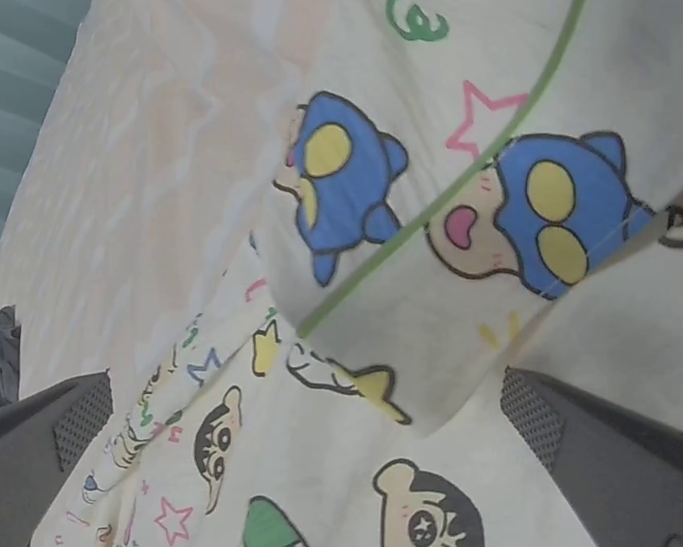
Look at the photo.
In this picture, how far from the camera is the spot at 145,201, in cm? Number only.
25.7
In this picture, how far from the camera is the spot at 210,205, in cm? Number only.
20.4
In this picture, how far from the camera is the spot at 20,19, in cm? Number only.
83.2
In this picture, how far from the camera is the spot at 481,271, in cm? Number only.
10.0
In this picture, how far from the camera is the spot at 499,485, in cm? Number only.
9.9
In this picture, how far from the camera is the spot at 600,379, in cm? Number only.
8.4
